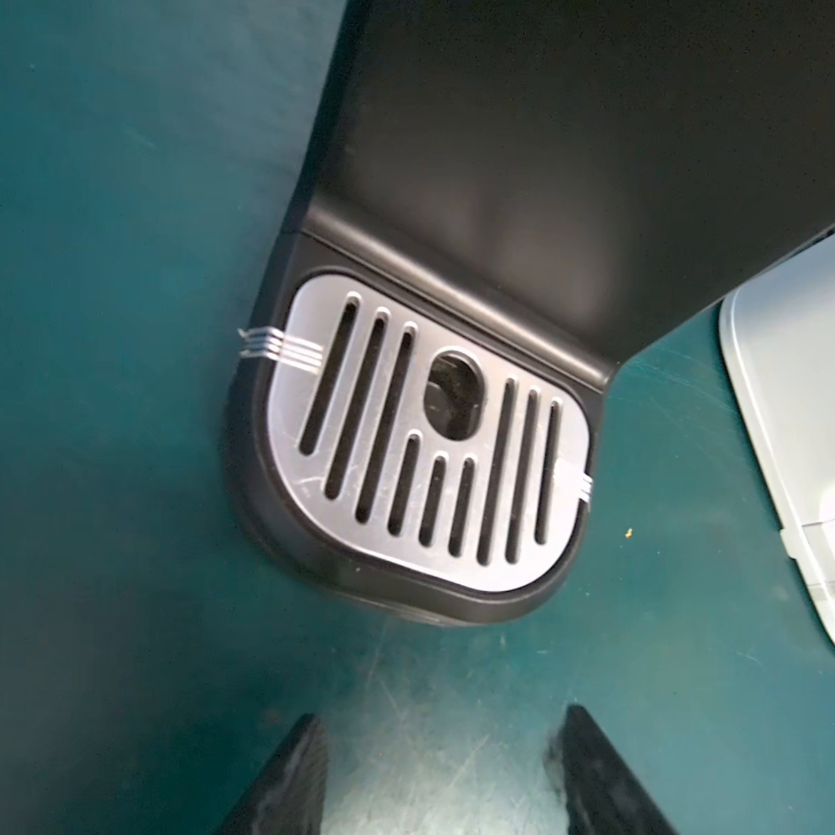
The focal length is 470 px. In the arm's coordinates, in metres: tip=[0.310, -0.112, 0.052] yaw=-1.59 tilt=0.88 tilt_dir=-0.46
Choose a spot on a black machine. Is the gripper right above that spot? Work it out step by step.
Black machine: pixel (568, 163)
Where the gripper would land: (378, 664)
Error right in the image ≈ 0.020 m
Error up in the image ≈ 0.107 m
Image right, in the arm's axes = (cos(yaw), sin(yaw)) = (cos(-1.59), sin(-1.59)) = (-0.019, -1.000)
Image up, in the arm's axes = (-sin(yaw), cos(yaw)) = (1.000, -0.019)
Move = error right × image right + error up × image up = 0.020 × (-0.019, -1.000) + 0.107 × (1.000, -0.019) = (0.107, -0.022) m
New position = tip + move = (0.310, -0.112) + (0.107, -0.022) = (0.417, -0.134) m
Length of the move = √(0.107² + (-0.022)²) = 0.109 m
Lined up (within 0.02 m)? 0.109 ≥ 0.02, so no
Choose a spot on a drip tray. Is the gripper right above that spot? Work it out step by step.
Drip tray: pixel (428, 447)
Where the gripper would land: (378, 664)
Error right in the image ≈ 0.008 m
Error up in the image ≈ 0.054 m
Image right, in the arm's axes = (cos(yaw), sin(yaw)) = (cos(-1.59), sin(-1.59)) = (-0.019, -1.000)
Image up, in the arm's axes = (-sin(yaw), cos(yaw)) = (1.000, -0.019)
Move = error right × image right + error up × image up = 0.008 × (-0.019, -1.000) + 0.054 × (1.000, -0.019) = (0.054, -0.009) m
New position = tip + move = (0.310, -0.112) + (0.054, -0.009) = (0.364, -0.121) m
Length of the move = √(0.054² + (-0.009)²) = 0.055 m
Lined up (within 0.02 m)? 0.055 ≥ 0.02, so no
